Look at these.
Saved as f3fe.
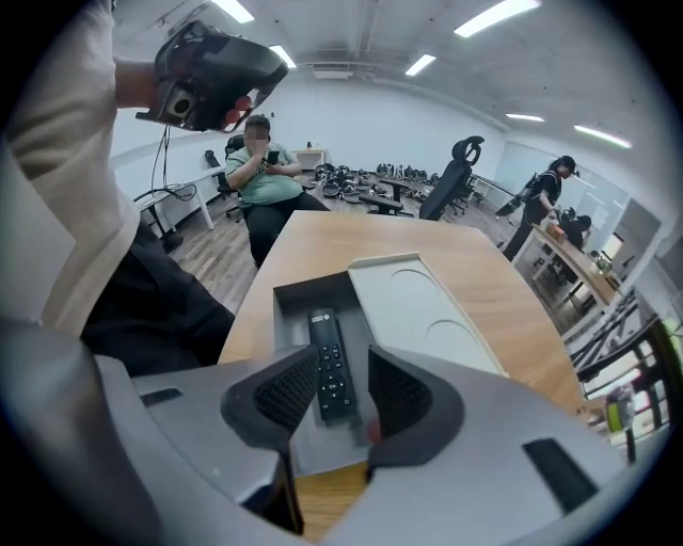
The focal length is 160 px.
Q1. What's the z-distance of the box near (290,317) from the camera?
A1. approximately 26.1 centimetres

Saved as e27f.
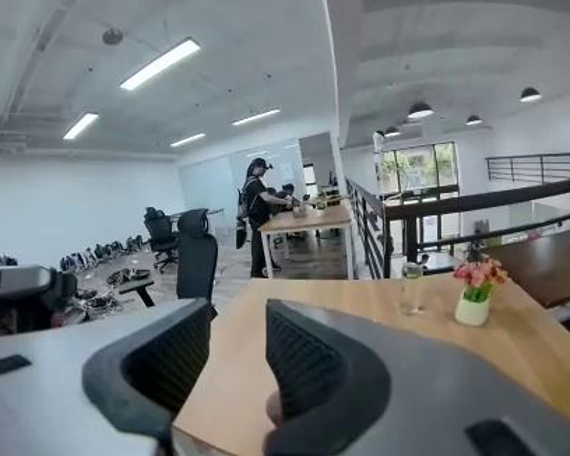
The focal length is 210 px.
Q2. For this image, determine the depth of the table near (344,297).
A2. approximately 87.7 centimetres

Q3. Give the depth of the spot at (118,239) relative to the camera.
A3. approximately 442.7 centimetres

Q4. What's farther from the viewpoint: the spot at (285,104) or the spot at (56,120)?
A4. the spot at (285,104)

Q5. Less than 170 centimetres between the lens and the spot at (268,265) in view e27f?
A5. no

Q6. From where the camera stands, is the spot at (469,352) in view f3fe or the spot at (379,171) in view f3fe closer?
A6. the spot at (469,352) in view f3fe

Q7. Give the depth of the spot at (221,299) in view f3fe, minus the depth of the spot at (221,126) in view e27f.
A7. -426.6 centimetres

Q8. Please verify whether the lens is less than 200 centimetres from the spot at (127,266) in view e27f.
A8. no

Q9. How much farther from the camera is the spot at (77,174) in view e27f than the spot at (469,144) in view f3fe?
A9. 280.9 centimetres

